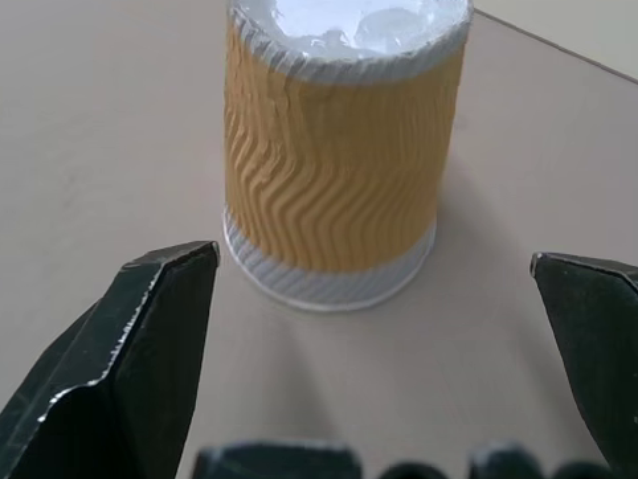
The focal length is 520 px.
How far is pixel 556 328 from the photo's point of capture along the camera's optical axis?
0.097 meters

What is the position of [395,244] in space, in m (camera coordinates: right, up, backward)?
(0.022, -0.001, -0.149)

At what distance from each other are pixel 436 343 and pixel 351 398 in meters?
0.031

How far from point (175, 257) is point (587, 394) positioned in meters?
0.071

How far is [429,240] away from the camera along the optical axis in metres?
0.169

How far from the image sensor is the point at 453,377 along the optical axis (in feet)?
0.486

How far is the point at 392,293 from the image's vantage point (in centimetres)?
16.5

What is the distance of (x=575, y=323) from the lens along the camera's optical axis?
0.088 m

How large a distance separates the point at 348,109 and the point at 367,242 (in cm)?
4.2

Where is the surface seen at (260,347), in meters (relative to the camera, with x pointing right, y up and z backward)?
(-0.017, -0.031, -0.153)

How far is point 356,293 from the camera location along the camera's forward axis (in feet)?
0.521

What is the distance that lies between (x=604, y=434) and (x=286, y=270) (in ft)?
0.312

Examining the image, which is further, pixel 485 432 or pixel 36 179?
pixel 36 179

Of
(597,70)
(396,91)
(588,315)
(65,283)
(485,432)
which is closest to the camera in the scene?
(588,315)

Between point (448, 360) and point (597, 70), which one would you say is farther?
point (597, 70)

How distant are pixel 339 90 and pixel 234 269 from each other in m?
0.078

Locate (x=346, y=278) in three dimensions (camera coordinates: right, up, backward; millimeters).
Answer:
(8, -11, -154)

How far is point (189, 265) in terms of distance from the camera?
0.084m

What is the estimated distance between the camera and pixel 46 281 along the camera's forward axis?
162 mm

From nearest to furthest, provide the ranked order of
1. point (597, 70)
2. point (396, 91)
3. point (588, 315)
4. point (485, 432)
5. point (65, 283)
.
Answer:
point (588, 315)
point (396, 91)
point (485, 432)
point (65, 283)
point (597, 70)

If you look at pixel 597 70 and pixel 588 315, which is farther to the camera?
pixel 597 70

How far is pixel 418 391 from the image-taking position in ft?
0.480
